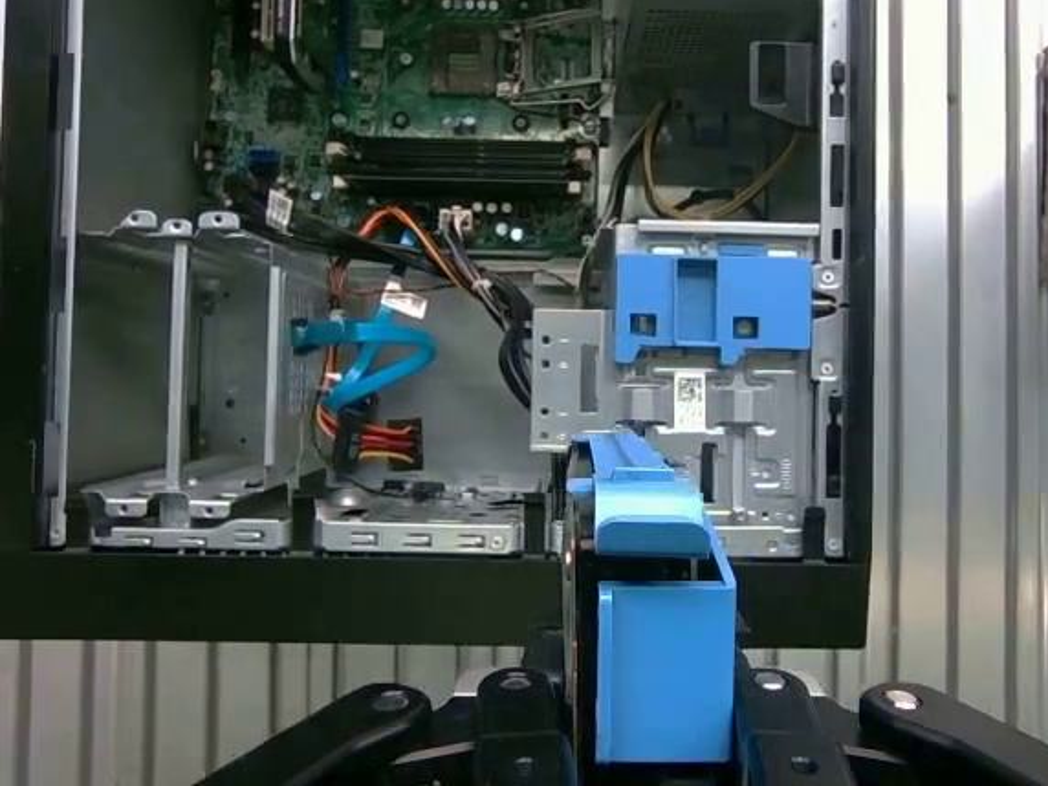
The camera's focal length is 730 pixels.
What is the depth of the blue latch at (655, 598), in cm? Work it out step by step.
Physical span ≈ 2.1 cm
Edges: (598, 604), (735, 590)
Span in the image = √((735 - 598)² + (604 - 590)²) = 138 px
Distance from the camera = focal length · physical span / span in the image = 730 · 2.1 / 138 = 11.1 cm
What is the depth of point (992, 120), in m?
0.484
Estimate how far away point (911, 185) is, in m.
0.481
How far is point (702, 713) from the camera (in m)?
0.108
